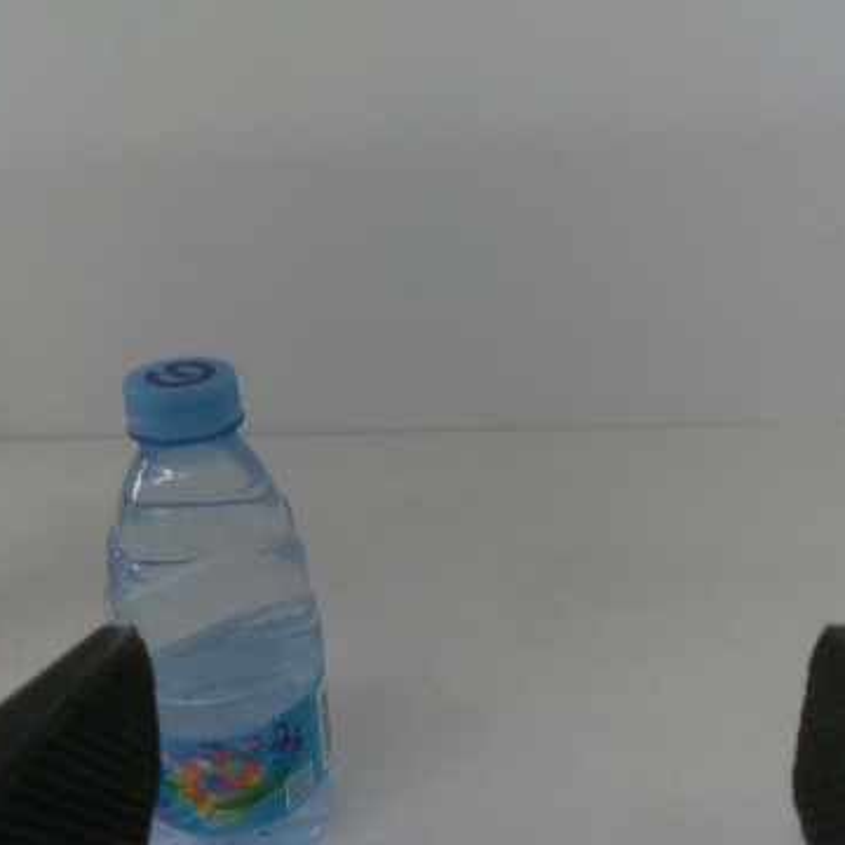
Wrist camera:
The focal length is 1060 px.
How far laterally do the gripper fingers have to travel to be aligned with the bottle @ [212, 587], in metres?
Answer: Measured sideways from the fingers, the position of the bottle @ [212, 587] is 0.067 metres to the left.
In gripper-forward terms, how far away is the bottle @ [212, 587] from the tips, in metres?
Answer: The approach-axis offset between the TCP and the bottle @ [212, 587] is 0.172 metres.
